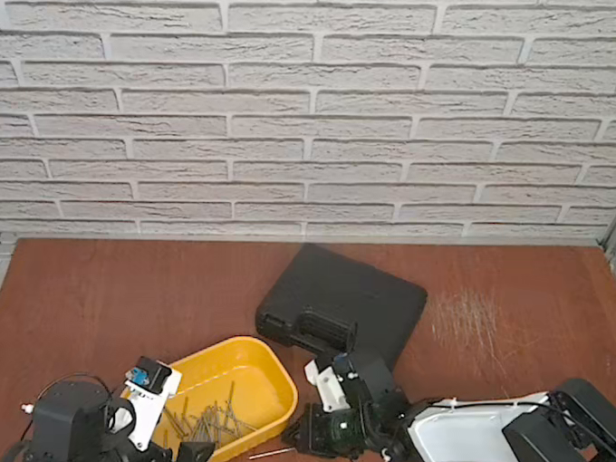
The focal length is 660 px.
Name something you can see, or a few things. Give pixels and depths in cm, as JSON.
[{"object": "black plastic tool case", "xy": [327, 303], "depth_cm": 108.6}]
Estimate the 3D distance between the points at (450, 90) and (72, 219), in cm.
70.9
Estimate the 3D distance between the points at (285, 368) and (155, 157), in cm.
43.8
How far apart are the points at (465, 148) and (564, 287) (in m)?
0.31
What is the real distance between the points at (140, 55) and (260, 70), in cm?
18.1
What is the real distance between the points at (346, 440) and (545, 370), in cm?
40.5
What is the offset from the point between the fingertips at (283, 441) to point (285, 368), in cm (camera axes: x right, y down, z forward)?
0.4, -10.8, 0.6
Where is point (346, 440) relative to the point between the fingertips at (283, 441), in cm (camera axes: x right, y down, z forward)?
8.0, -2.5, -11.5
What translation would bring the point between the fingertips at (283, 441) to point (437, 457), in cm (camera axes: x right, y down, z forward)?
16.0, -3.7, -25.9
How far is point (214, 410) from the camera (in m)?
0.99
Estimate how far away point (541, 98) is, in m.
1.04
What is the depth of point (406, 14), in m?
0.94
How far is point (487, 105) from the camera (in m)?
1.05
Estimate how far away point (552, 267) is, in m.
1.21
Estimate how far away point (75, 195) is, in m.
1.19
